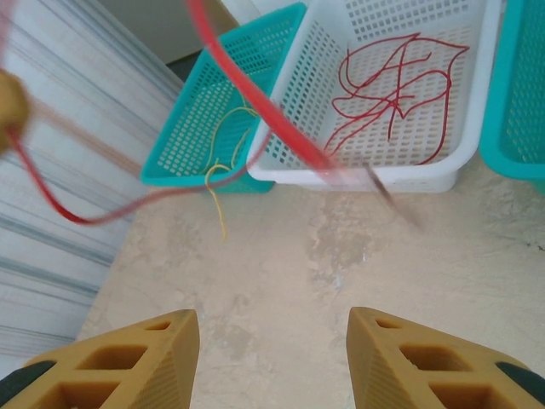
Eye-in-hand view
pixel of the white basket: <375, 175>
